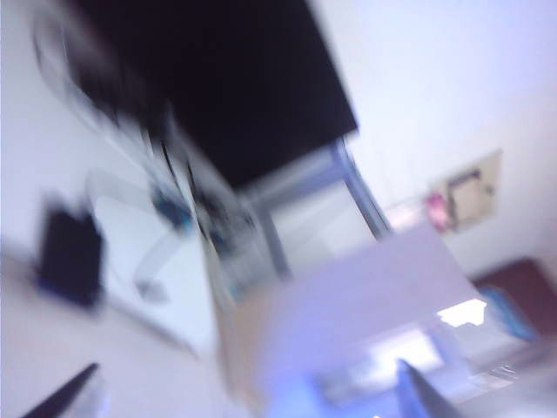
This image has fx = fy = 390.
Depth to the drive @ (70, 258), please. 0.411 m.
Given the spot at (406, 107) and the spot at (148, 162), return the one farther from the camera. The spot at (406, 107).
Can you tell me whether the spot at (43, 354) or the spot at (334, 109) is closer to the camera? The spot at (43, 354).
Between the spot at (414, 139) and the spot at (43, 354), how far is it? 1.041 m.
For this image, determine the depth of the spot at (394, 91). 1.021 m.
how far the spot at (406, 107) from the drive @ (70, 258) 0.916 m.
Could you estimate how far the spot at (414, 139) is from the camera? 1.161 m.
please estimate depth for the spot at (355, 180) 1.130 m.
